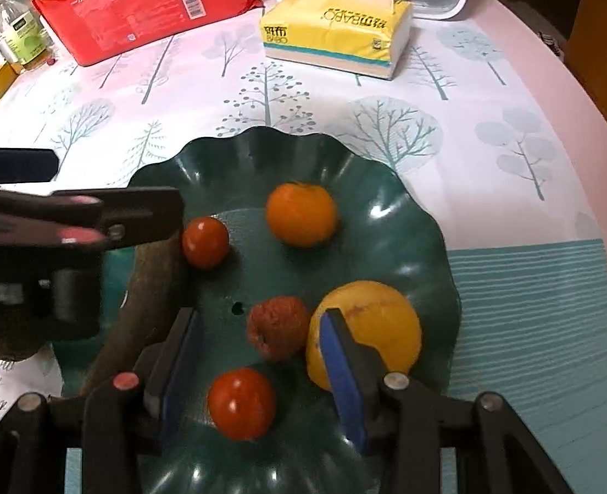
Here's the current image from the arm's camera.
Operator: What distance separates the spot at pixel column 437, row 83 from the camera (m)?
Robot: About 0.267 meters
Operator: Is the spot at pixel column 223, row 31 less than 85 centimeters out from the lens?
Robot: Yes
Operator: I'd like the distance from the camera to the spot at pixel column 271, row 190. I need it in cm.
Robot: About 21.7 centimeters
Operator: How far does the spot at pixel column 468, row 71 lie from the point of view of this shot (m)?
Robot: About 0.275 meters
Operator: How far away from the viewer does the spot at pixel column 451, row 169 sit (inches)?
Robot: About 8.8 inches
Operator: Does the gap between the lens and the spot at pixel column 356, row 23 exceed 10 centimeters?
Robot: Yes
